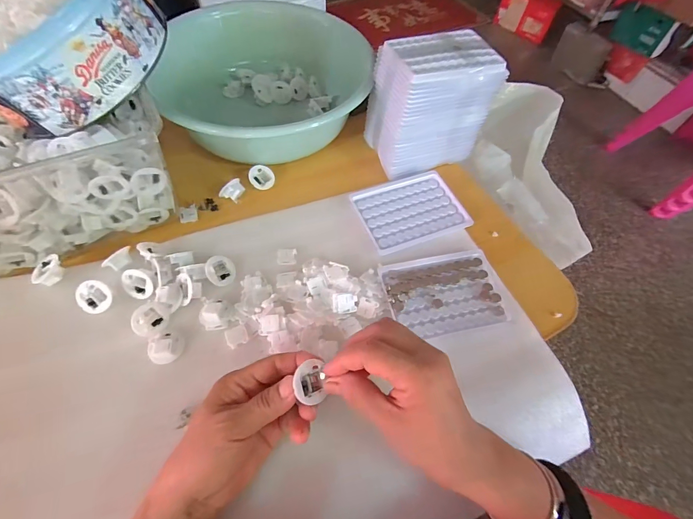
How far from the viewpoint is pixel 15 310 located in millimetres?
340

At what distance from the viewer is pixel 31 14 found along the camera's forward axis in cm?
30.9

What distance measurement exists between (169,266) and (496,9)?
9.022 feet

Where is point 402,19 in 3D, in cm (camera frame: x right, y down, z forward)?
(36.6, -155.7, 227.0)

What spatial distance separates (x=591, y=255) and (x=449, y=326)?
127.1cm

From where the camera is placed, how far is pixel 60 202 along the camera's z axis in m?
0.329

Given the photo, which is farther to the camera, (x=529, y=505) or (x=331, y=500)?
(x=331, y=500)

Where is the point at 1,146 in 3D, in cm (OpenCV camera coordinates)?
(-34.7, -11.4, 35.5)

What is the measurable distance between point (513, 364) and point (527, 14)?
2.609 meters

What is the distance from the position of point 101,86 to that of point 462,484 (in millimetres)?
432

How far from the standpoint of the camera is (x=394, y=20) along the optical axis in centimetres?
201.5

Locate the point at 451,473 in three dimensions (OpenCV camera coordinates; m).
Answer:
(0.069, 0.141, 0.229)

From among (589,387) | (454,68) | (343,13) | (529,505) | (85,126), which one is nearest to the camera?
(529,505)

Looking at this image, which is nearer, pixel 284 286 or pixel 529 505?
pixel 529 505

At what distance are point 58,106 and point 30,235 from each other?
0.129 metres

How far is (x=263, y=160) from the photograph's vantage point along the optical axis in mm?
488

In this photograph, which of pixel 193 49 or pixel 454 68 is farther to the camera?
pixel 193 49

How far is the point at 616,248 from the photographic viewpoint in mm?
1306

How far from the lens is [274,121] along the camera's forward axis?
0.552 metres

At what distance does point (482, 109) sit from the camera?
0.445 m

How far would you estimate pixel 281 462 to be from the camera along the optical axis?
0.941 feet

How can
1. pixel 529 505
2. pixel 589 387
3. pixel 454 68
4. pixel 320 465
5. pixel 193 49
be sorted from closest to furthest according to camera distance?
1. pixel 529 505
2. pixel 320 465
3. pixel 454 68
4. pixel 193 49
5. pixel 589 387

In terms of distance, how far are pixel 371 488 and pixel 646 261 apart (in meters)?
1.581
